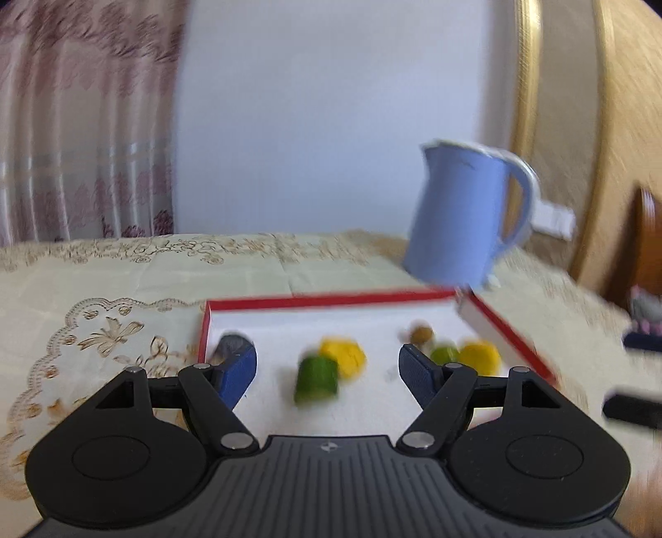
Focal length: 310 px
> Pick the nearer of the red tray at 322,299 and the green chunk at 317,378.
green chunk
